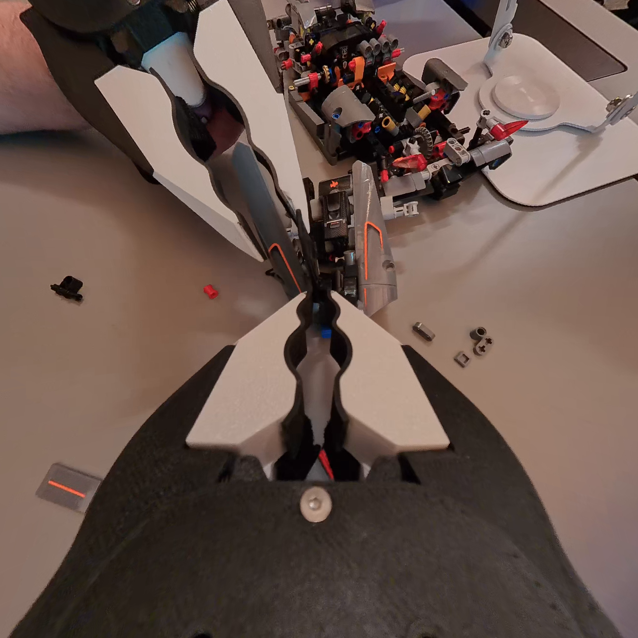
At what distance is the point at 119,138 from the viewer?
0.12m

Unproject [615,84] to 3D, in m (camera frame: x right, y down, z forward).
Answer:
(0.315, -0.249, 0.284)

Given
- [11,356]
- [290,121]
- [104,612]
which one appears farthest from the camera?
[290,121]

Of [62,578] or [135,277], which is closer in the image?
[62,578]

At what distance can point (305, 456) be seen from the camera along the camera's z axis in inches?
6.26

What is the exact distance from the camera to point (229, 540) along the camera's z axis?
0.147 feet

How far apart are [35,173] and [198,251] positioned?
7.01 inches

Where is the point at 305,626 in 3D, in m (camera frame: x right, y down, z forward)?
(-0.002, 0.042, 0.037)

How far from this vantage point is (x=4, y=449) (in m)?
0.16

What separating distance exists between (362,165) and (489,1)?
1.322ft

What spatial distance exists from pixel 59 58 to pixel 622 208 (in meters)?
0.38

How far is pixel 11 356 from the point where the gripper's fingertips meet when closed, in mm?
213

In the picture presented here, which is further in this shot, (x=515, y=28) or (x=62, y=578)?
(x=515, y=28)

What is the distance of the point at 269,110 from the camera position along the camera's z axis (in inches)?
5.00

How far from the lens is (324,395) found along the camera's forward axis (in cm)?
17.2

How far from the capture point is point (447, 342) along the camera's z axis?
184mm

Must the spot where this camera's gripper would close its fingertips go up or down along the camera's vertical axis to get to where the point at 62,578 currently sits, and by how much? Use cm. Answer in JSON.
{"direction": "down", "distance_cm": 5.7}

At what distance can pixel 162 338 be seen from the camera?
0.18 m

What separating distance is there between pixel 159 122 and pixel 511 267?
242 millimetres

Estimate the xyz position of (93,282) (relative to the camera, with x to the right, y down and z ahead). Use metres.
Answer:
(-0.169, -0.028, 0.201)

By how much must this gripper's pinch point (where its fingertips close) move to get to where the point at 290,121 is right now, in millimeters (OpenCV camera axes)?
(-28, -181, 113)

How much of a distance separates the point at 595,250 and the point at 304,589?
293 millimetres

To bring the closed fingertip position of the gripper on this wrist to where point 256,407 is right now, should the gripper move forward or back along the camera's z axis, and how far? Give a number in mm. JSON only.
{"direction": "back", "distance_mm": 81}

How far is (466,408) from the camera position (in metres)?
0.07

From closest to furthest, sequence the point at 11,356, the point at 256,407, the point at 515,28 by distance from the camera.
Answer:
1. the point at 256,407
2. the point at 11,356
3. the point at 515,28

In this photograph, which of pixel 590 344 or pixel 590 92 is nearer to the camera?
pixel 590 344
